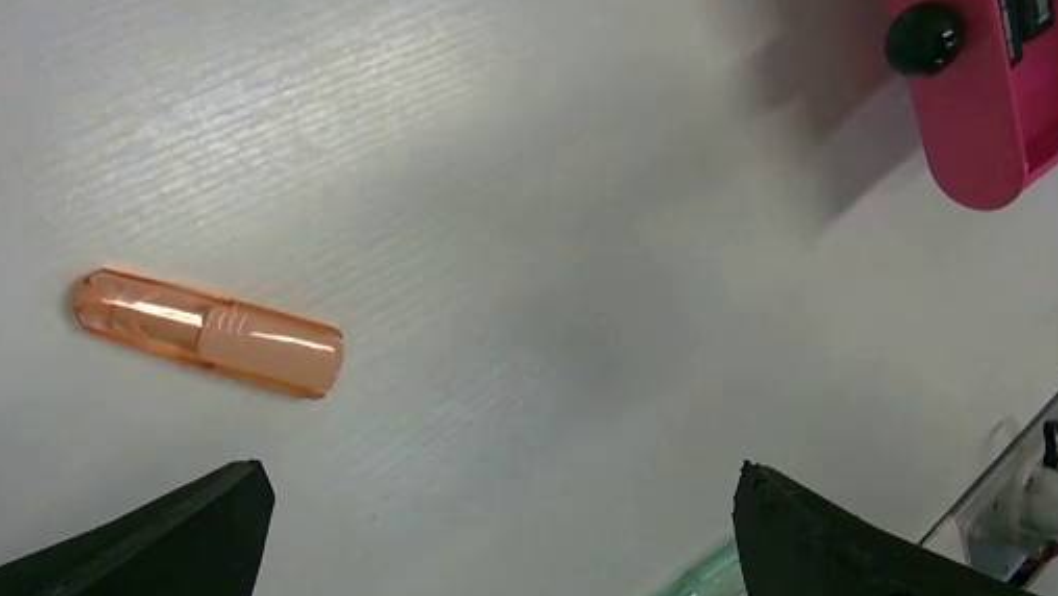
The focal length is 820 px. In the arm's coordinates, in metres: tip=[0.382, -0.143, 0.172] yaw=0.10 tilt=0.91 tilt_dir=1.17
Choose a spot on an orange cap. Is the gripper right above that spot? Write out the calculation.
Orange cap: at (261, 346)
Going straight down, the gripper lands at: (264, 394)
Error right in the picture ≈ -0.003 m
Error up in the picture ≈ 0.017 m
Picture right, in the arm's axes = (cos(yaw), sin(yaw)) = (cos(0.10), sin(0.10)) = (0.995, 0.100)
Picture up, in the arm's axes = (-sin(yaw), cos(yaw)) = (-0.100, 0.995)
Move = error right × picture right + error up × picture up = -0.003 × (0.995, 0.100) + 0.017 × (-0.100, 0.995) = (-0.005, 0.017) m
New position = tip + move = (0.382, -0.143) + (-0.005, 0.017) = (0.377, -0.126) m
Length of the move = √((-0.005)² + 0.017²) = 0.018 m
Lined up (within 0.02 m)? 0.018 < 0.02, so yes
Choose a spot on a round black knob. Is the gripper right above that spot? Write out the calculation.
Round black knob: at (923, 40)
Going straight down, the gripper lands at: (264, 394)
Error right in the picture ≈ 0.252 m
Error up in the picture ≈ 0.139 m
Picture right, in the arm's axes = (cos(yaw), sin(yaw)) = (cos(0.10), sin(0.10)) = (0.995, 0.100)
Picture up, in the arm's axes = (-sin(yaw), cos(yaw)) = (-0.100, 0.995)
Move = error right × picture right + error up × picture up = 0.252 × (0.995, 0.100) + 0.139 × (-0.100, 0.995) = (0.237, 0.164) m
New position = tip + move = (0.382, -0.143) + (0.237, 0.164) = (0.619, 0.021) m
Length of the move = √(0.237² + 0.164²) = 0.288 m
Lined up (within 0.02 m)? 0.288 ≥ 0.02, so no
